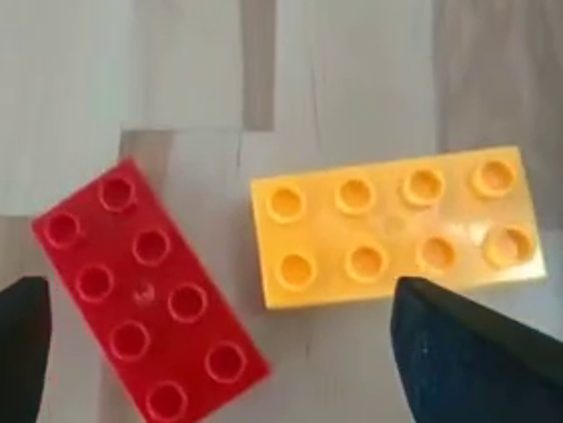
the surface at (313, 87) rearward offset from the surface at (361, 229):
1 in
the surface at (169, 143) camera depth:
7 in
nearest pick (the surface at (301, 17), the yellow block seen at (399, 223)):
the yellow block seen at (399, 223)
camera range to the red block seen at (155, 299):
6 in
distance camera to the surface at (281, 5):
7 in
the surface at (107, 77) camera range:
7 in
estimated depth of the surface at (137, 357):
6 in
